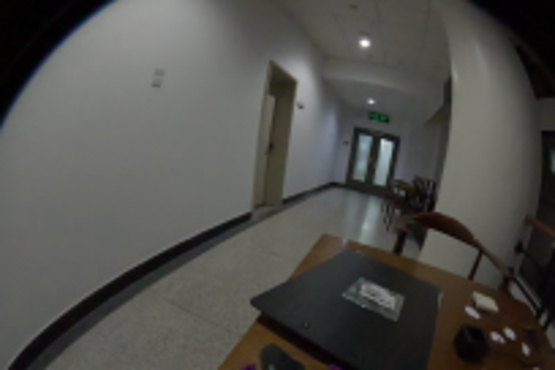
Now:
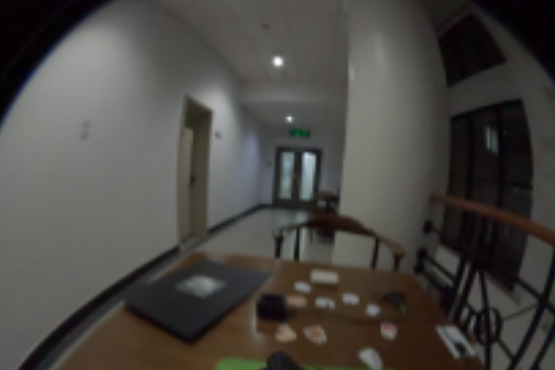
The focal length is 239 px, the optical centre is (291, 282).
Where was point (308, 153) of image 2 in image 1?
[386, 139]
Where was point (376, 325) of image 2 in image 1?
[532, 368]
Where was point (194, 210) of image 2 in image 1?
[269, 179]
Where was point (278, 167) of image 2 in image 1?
[355, 148]
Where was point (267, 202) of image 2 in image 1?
[340, 181]
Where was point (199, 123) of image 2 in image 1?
[283, 91]
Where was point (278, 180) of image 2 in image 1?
[353, 161]
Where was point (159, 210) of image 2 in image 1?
[235, 174]
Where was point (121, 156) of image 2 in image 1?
[198, 111]
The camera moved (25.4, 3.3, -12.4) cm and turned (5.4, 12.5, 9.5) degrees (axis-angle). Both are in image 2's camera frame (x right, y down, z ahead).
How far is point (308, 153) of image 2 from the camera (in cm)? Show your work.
Match in image 1: (386, 139)
Lens distortion: too large to triangulate
Depth by eye ~ 618.6 cm
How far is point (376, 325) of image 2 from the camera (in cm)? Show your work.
Match in image 1: (532, 368)
Lens distortion: too large to triangulate
Depth by eye ~ 43.1 cm
